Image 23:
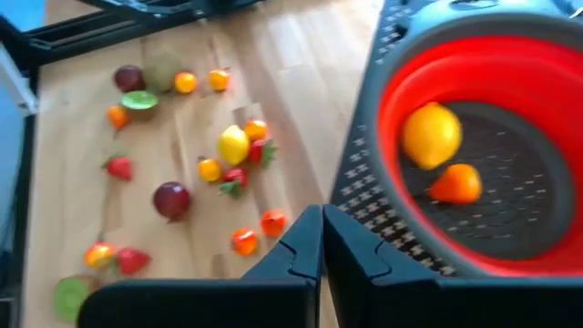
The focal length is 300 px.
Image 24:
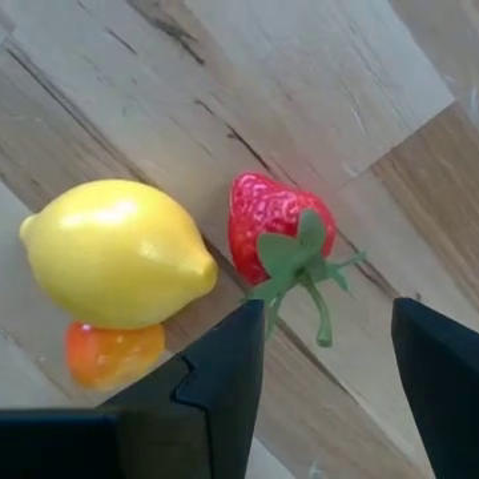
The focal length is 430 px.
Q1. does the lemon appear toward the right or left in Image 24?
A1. left

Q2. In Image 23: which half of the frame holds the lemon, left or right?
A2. right

